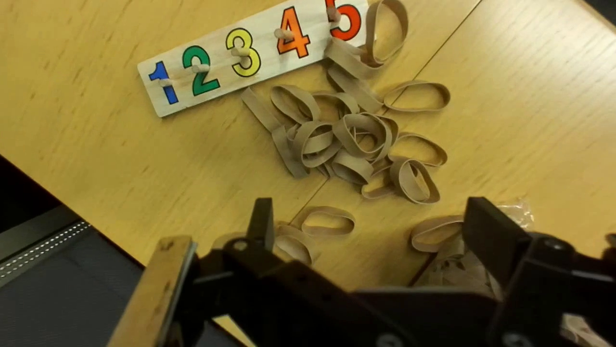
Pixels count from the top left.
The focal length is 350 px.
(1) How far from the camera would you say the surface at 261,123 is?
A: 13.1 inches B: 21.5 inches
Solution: A
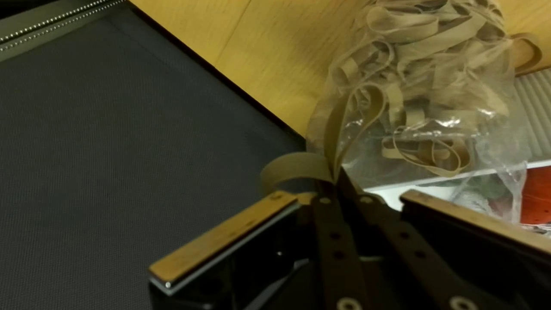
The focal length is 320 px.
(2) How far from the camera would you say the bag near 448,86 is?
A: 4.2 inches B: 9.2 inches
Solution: B
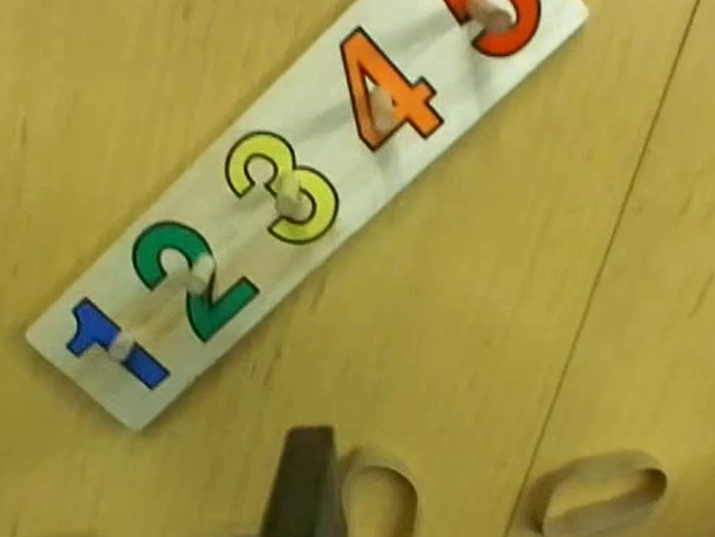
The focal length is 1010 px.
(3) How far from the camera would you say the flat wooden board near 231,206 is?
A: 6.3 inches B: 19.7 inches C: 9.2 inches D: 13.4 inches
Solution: D
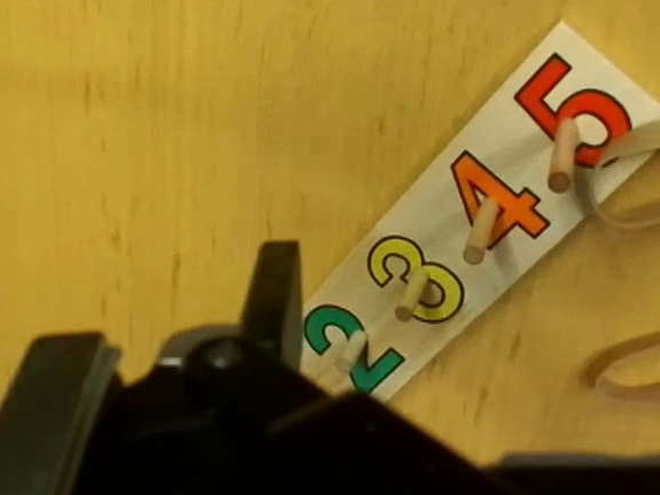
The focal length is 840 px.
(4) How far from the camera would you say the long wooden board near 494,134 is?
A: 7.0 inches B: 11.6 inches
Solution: B
